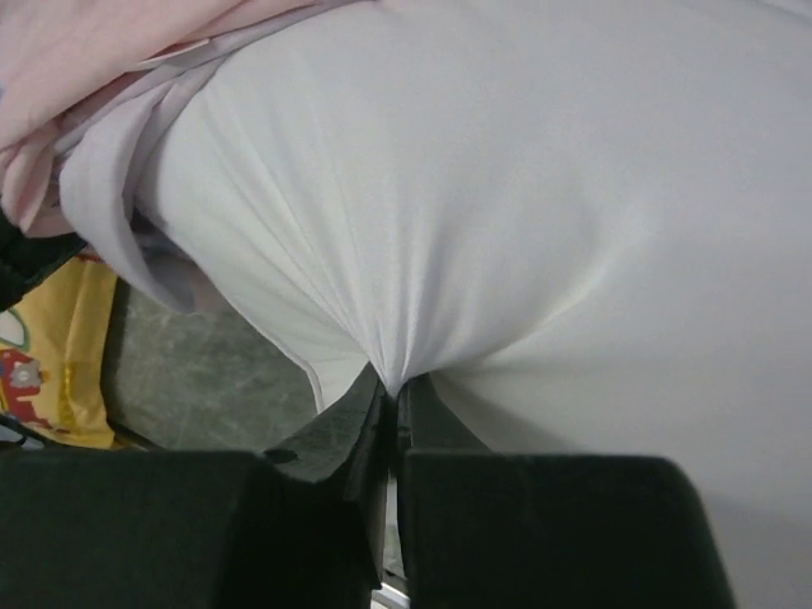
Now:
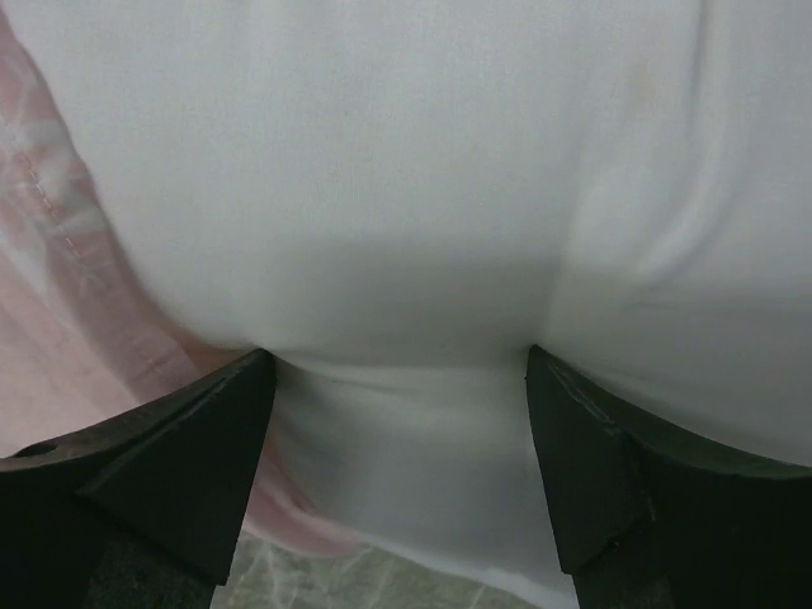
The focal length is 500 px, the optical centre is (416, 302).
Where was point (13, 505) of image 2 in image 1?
on the gripper
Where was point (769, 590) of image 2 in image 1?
on the gripper
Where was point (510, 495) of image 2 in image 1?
hidden
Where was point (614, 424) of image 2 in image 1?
on the gripper
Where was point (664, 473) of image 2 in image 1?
on the gripper
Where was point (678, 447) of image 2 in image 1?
on the gripper
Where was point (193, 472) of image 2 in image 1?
on the gripper
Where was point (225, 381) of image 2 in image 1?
on the gripper
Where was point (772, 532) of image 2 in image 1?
on the gripper
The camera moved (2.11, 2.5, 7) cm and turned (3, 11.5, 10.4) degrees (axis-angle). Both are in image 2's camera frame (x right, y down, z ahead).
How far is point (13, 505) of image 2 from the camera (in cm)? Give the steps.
Match in image 1: it moves with the camera, so can't triangulate
Estimated depth ≈ 5.4 cm
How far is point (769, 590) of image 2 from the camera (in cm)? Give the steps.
Match in image 1: it moves with the camera, so can't triangulate
Estimated depth ≈ 5.1 cm
